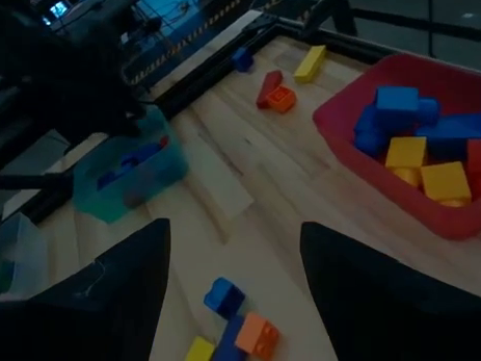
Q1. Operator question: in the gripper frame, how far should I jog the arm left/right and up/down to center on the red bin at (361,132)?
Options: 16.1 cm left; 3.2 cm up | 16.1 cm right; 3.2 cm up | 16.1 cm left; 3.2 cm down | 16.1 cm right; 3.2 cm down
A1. 16.1 cm right; 3.2 cm down

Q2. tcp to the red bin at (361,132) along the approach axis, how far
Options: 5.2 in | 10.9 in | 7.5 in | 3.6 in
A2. 10.9 in

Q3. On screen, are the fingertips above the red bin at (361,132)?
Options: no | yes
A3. no

